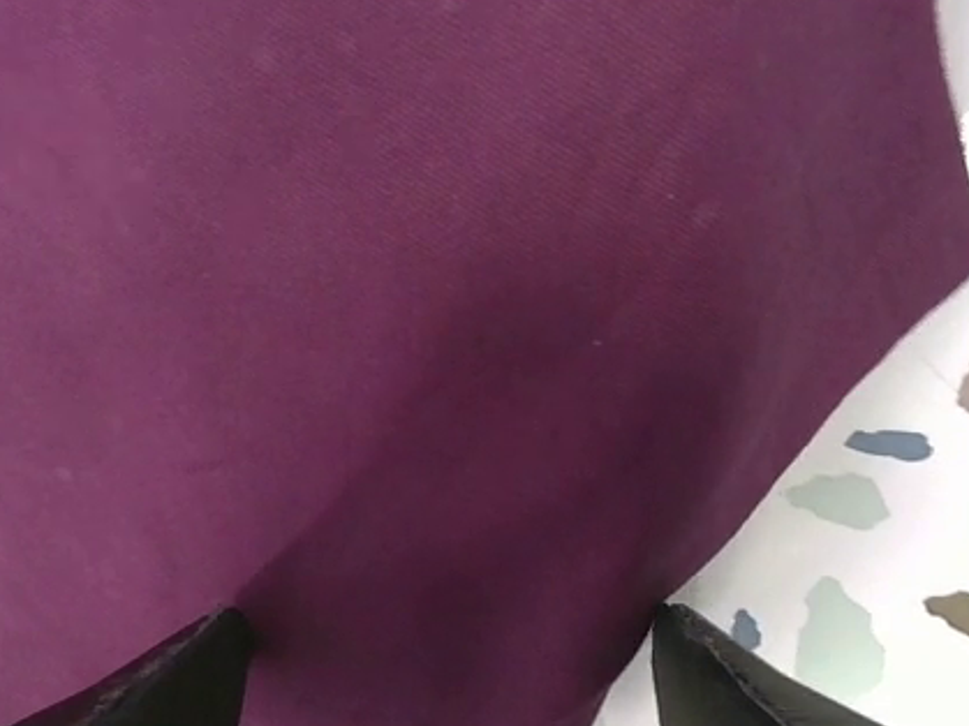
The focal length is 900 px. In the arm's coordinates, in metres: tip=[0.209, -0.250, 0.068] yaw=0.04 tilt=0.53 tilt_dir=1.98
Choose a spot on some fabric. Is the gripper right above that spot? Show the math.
Fabric: at (380, 280)
Spot straight below the gripper: (450, 620)
Offset right in the image ≈ -0.007 m
Offset up in the image ≈ 0.056 m
Image right, in the arm's axes = (cos(yaw), sin(yaw)) = (cos(0.04), sin(0.04)) = (0.999, 0.040)
Image up, in the arm's axes = (-sin(yaw), cos(yaw)) = (-0.040, 0.999)
Move = offset right * image right + offset up * image up = -0.007 * (0.999, 0.040) + 0.056 * (-0.040, 0.999) = (-0.009, 0.056) m
New position = tip + move = (0.209, -0.250) + (-0.009, 0.056) = (0.200, -0.194) m
Distance to move = sqrt((-0.009)^2 + 0.056^2) = 0.057 m
Lined up (within 0.02 m)? 0.057 >= 0.02, so no
